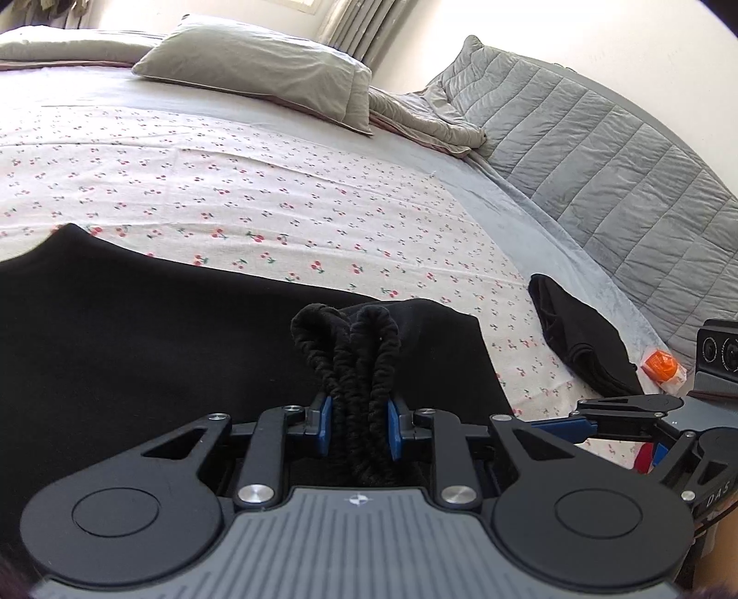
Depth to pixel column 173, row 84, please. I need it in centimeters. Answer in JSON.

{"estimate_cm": 60.7}

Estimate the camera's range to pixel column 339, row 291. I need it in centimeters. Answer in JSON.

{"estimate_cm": 29.1}

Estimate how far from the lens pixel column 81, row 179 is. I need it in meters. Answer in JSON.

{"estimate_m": 0.256}

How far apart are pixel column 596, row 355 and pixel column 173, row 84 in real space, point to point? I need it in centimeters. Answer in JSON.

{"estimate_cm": 102.0}

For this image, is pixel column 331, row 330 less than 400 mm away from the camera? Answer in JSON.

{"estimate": true}

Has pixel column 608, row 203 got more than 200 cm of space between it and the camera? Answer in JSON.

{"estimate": false}

